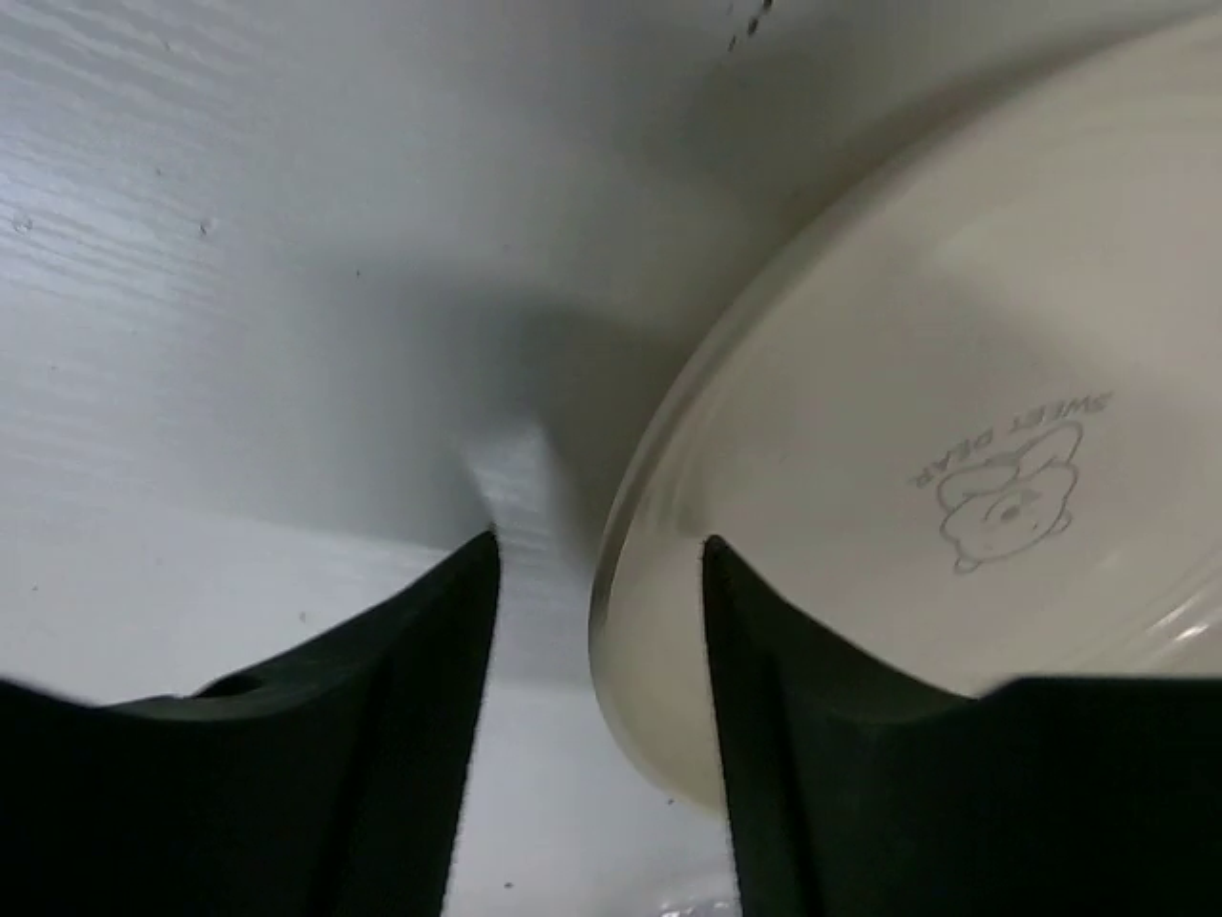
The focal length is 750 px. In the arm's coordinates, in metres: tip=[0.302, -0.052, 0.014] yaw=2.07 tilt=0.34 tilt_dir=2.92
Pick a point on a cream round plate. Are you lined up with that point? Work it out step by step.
Cream round plate: pixel (948, 425)
Where the gripper would land: (598, 549)
Gap right in the image ≈ 0.071 m
Gap up in the image ≈ 0.019 m
Image right, in the arm's axes = (cos(yaw), sin(yaw)) = (cos(2.07), sin(2.07)) = (-0.479, 0.878)
Image up, in the arm's axes = (-sin(yaw), cos(yaw)) = (-0.878, -0.479)
Move = gap right × image right + gap up × image up = 0.071 × (-0.479, 0.878) + 0.019 × (-0.878, -0.479) = (-0.051, 0.053) m
Target = tip + move = (0.302, -0.052) + (-0.051, 0.053) = (0.251, 0.001) m
Length of the move = √((-0.051)² + 0.053²) = 0.074 m
Lined up (within 0.02 m)? 0.074 ≥ 0.02, so no
